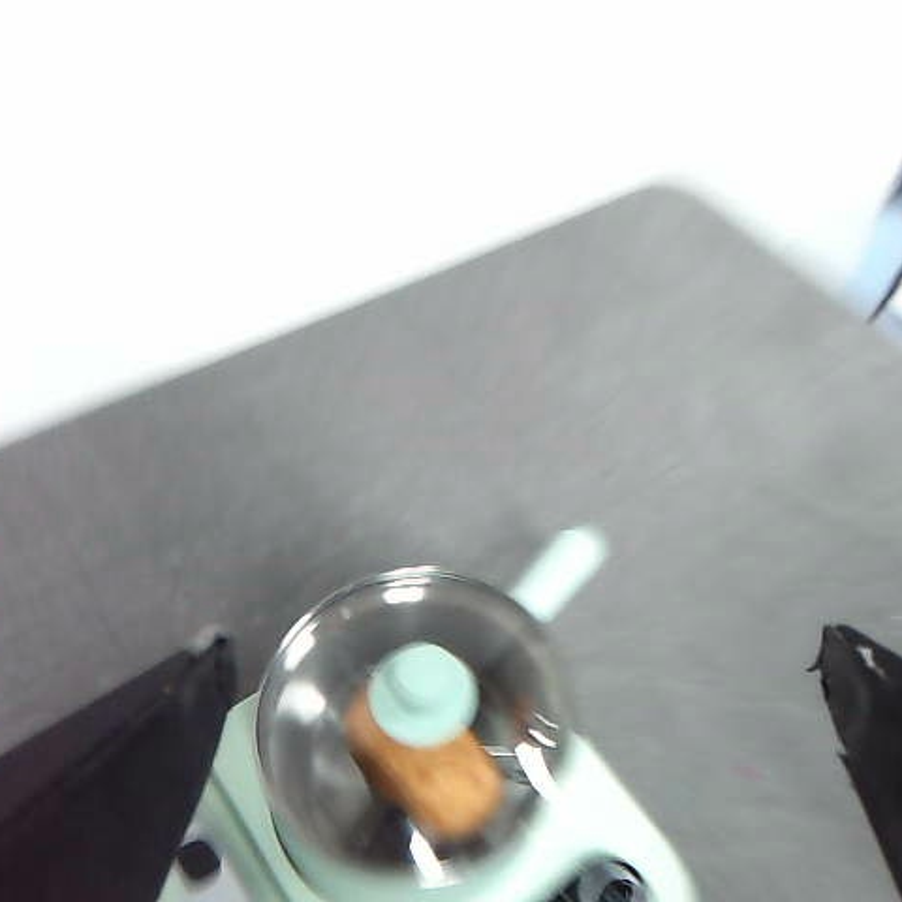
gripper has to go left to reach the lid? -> Yes
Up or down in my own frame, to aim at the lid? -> That's a move down.
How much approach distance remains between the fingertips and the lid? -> The lid: 222 mm.
